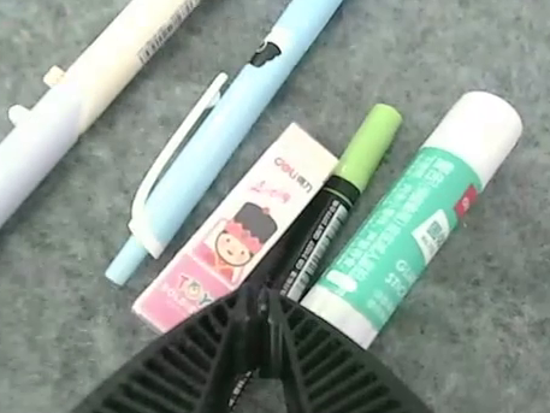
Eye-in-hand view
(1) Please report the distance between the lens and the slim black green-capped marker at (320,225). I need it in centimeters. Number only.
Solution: 13.8
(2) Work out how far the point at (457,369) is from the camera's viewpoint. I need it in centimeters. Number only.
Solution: 14.4
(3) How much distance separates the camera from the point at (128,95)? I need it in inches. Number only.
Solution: 5.7
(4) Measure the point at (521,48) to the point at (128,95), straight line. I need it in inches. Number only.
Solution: 4.6
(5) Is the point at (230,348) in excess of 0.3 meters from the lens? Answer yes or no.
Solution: no
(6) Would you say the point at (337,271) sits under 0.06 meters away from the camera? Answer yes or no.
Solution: no
